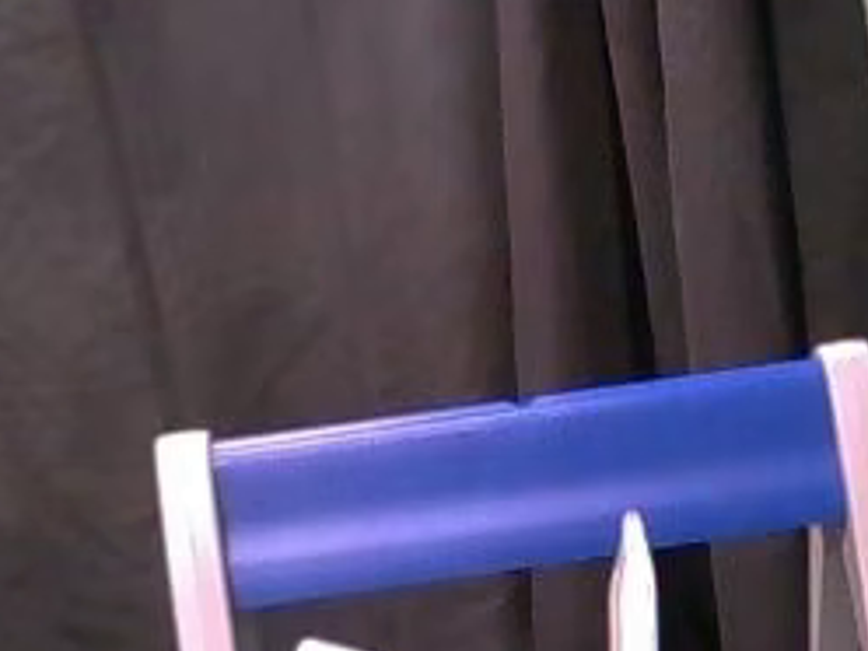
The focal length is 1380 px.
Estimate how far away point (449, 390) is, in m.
1.188
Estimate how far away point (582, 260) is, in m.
1.072
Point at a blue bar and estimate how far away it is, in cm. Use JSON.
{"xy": [509, 484], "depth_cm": 56.9}
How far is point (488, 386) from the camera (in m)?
1.171
